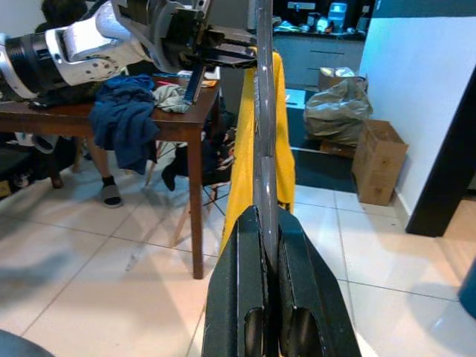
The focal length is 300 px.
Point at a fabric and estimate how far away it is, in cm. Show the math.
Pixel: (124, 128)
Edge pixels: (93, 129), (154, 123)
Span in the image = √((154 − 93)² + (129 − 123)²) = 61 px
Actual span ≈ 18.5 cm
Distance = focal length × actual span / span in the image = 300 × 18.5 / 61 = 91.0 cm
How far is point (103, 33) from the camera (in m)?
0.307
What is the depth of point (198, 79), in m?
0.323
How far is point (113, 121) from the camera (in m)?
0.900
